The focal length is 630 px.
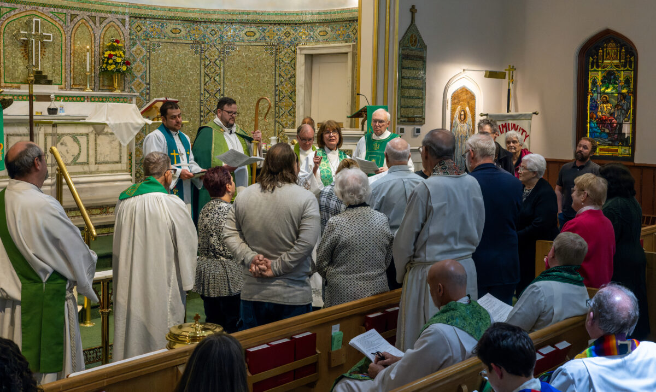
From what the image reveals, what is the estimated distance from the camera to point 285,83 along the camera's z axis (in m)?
12.0

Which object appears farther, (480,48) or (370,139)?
(480,48)

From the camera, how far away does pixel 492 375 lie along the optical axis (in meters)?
2.16

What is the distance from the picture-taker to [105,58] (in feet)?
35.2

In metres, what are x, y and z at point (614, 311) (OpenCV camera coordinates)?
(1.14, 0.46, 2.51)

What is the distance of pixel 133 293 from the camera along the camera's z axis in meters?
4.15

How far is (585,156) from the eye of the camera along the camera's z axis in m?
7.00

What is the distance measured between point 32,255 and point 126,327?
0.99 m

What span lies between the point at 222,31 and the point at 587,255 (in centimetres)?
914

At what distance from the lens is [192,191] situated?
6715 millimetres

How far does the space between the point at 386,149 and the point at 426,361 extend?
6.48ft

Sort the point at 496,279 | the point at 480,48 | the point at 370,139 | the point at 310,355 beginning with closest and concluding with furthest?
the point at 310,355 → the point at 496,279 → the point at 370,139 → the point at 480,48

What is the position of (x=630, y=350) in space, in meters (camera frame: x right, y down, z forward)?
(1.21, 0.62, 2.53)

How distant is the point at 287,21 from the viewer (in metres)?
11.9

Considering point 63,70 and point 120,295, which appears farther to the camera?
point 63,70

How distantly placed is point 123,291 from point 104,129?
4756 mm

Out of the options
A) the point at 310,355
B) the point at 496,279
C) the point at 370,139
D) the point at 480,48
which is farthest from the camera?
the point at 480,48

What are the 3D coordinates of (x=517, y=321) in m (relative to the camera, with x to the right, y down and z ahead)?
(0.97, 0.65, 3.25)

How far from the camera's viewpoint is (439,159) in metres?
3.51

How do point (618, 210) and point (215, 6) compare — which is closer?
point (618, 210)

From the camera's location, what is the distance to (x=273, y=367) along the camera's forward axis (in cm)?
299

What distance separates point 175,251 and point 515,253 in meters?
2.26

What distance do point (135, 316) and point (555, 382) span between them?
2.76m
